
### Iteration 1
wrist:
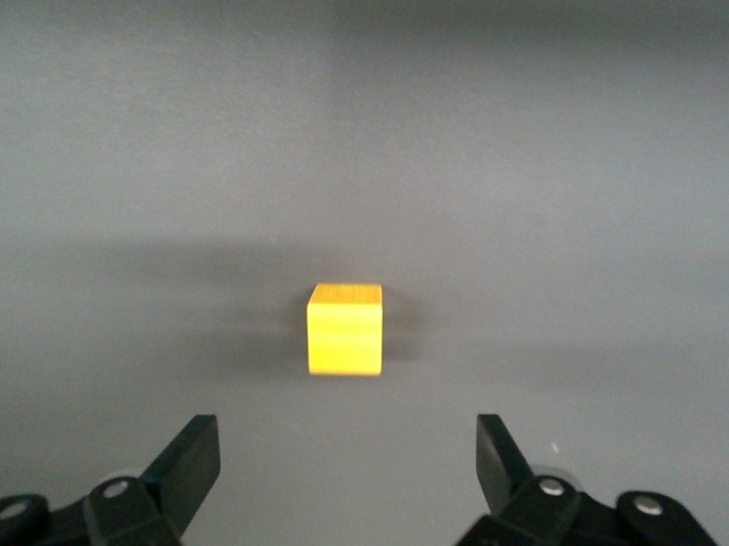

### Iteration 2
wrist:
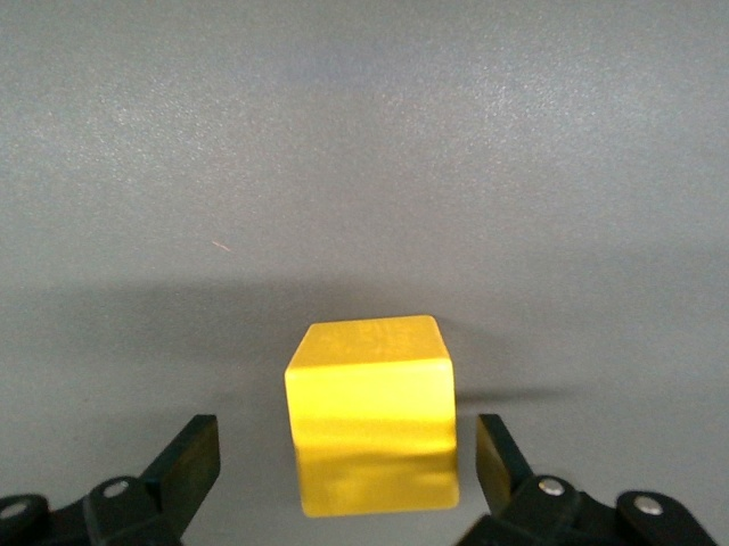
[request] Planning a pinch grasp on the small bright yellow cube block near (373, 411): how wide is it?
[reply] Around 4.7 centimeters across.
